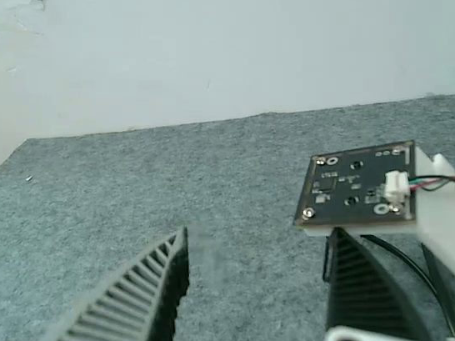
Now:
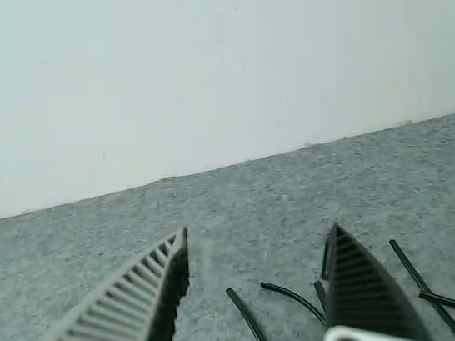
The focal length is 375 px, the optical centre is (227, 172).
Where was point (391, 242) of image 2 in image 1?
out of view
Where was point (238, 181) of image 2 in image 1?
[344, 126]
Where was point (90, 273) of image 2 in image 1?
[190, 196]
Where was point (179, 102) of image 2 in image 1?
[294, 33]
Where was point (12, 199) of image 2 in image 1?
[120, 116]
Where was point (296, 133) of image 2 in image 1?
[418, 80]
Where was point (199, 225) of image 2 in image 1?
[299, 166]
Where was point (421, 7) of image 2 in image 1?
out of view
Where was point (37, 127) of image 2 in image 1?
[149, 48]
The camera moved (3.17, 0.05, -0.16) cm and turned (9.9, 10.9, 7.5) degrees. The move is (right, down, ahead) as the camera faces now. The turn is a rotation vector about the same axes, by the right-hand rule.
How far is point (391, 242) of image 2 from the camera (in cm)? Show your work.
Match in image 1: out of view, so can't triangulate
Depth by eye ~ 28.9 cm
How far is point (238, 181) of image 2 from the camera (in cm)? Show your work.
Match in image 1: (344, 126)
Lens distortion: small
Without the rotation = (344, 126) rotated by (-9.9, -10.9, -7.5) degrees = (266, 182)
Shift in x = 266 - 238 = 28 px
Pixels from centre = 266 - 227 = 39 px
Depth = (focal length * move right - pixels from centre * move ahead) / shift = (375 * 3.17 - 39 * (-0.16)) / 28 = (1188.75 - (-6.24)) / 28 = 1194.99 / 28 = 42.7 cm
